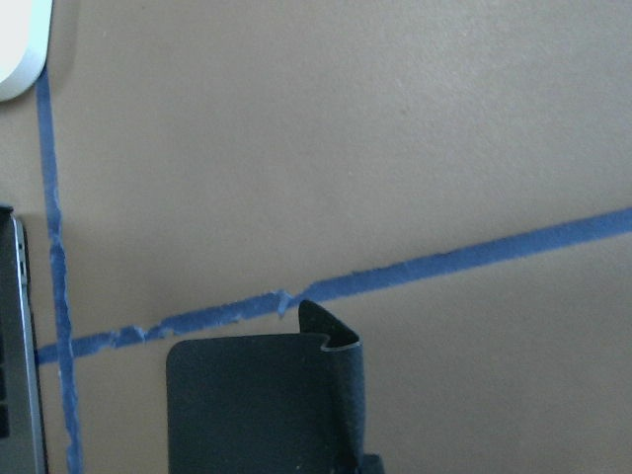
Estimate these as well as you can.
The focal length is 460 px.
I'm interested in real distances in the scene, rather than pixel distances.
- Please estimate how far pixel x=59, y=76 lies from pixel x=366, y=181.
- 8 inches.
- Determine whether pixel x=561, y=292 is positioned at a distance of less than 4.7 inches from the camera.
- No.
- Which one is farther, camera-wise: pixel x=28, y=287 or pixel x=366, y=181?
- Pixel x=28, y=287.
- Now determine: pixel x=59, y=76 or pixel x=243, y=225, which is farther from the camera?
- Pixel x=59, y=76.
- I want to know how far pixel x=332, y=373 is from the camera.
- 5 inches.
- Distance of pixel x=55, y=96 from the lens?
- 11 inches.
